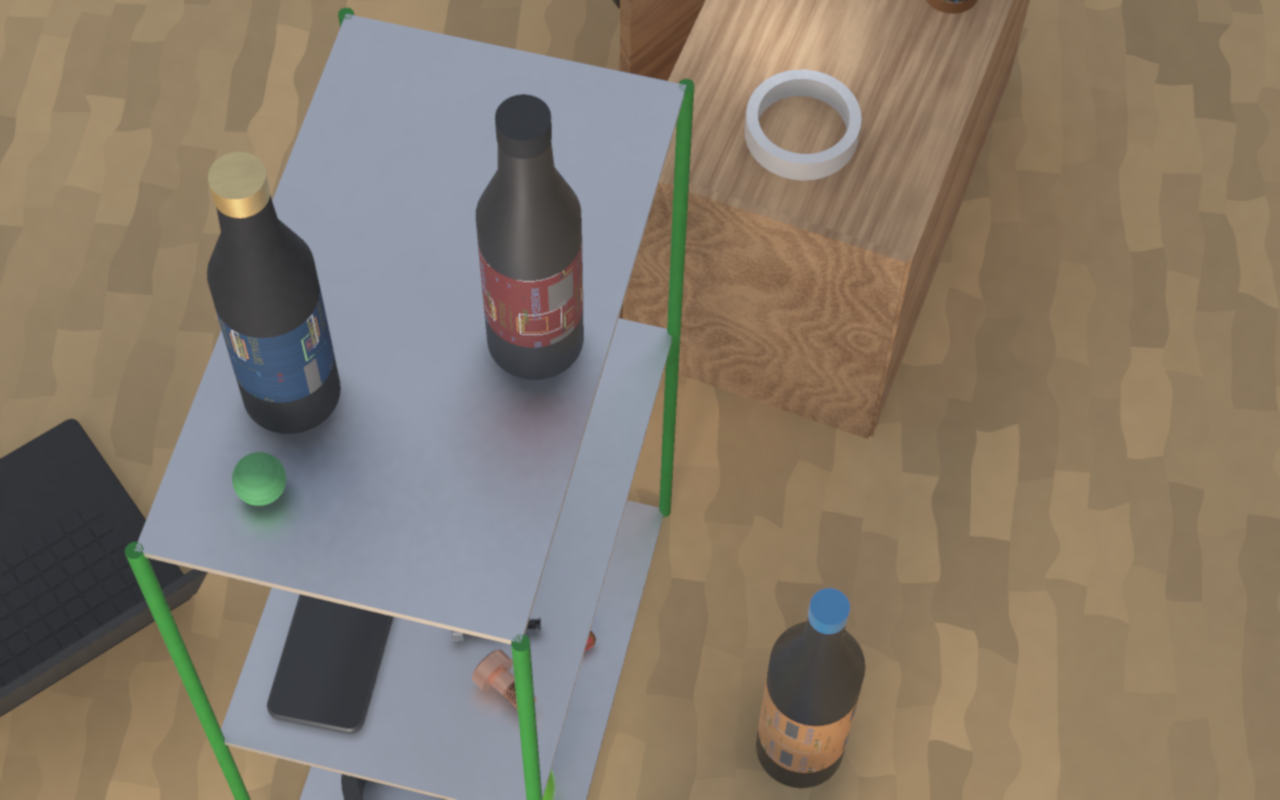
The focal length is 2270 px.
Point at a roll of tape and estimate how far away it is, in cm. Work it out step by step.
Position in the image: (807, 88)
Edge pixels: (745, 125), (860, 125)
Span in the image = 860 - 745 = 115 px
Actual span ≈ 9.5 cm
Distance = focal length × actual span / span in the image = 2270 × 9.5 / 115 = 187.5 cm
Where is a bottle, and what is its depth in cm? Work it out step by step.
Position in the image: (810, 695)
Edge pixels: (767, 676), (857, 699)
Span in the image = √((857 - 767)² + (699 - 676)²) = 93 px
Actual span ≈ 7.3 cm
Distance = focal length × actual span / span in the image = 2270 × 7.3 / 93 = 178.2 cm
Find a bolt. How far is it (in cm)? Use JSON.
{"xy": [496, 675], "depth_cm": 160.8}
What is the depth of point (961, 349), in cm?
214.3
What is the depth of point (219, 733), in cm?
158.8
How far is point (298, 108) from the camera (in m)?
2.267
